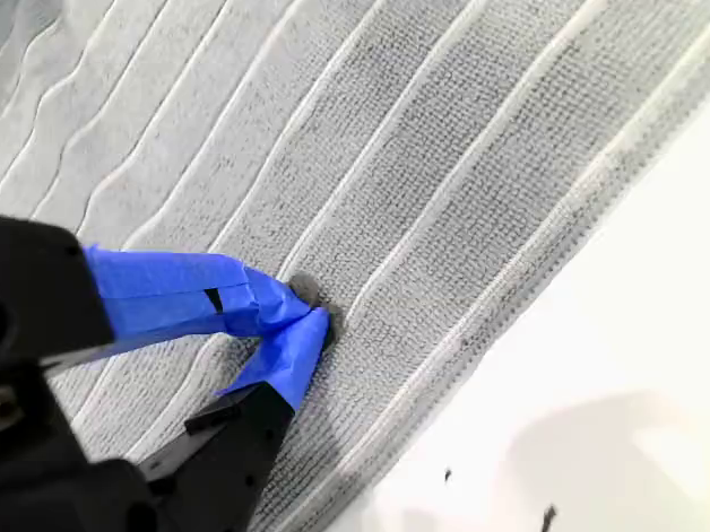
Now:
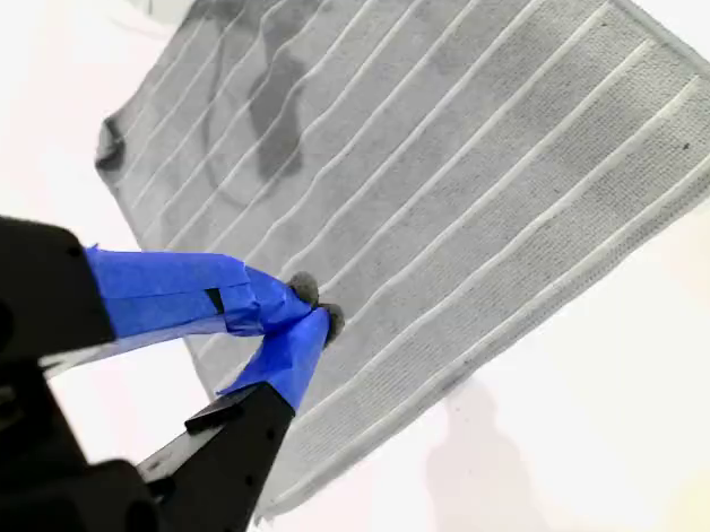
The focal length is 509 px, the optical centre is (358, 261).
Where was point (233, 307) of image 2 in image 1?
on the gripper
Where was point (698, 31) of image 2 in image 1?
out of view
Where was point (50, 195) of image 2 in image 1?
out of view
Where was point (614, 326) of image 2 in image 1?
out of view
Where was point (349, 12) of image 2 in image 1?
out of view
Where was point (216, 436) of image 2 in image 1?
on the gripper
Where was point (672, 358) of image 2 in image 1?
out of view
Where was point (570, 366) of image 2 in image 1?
out of view
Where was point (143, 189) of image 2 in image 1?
out of view
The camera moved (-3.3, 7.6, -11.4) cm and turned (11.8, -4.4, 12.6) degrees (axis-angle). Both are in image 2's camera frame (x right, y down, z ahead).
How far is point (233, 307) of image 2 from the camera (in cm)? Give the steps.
Match in image 1: it moves with the camera, so can't triangulate
Depth by eye ≈ 10.3 cm
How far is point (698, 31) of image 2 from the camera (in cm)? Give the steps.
Match in image 1: out of view, so can't triangulate
Depth by eye ≈ 19.2 cm
